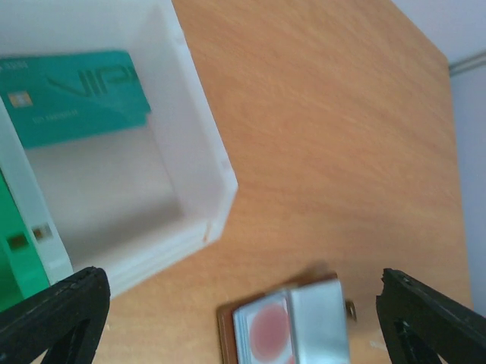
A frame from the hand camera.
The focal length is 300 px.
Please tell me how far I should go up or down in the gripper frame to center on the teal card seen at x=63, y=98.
0.034 metres up
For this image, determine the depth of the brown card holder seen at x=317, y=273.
0.355 metres
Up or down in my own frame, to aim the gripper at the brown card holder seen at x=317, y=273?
down
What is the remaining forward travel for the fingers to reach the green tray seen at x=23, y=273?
0.026 metres
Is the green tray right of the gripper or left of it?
left
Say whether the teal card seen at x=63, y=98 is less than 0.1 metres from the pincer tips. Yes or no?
no
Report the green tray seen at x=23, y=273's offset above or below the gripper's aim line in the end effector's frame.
0.022 metres down
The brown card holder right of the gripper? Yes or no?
yes
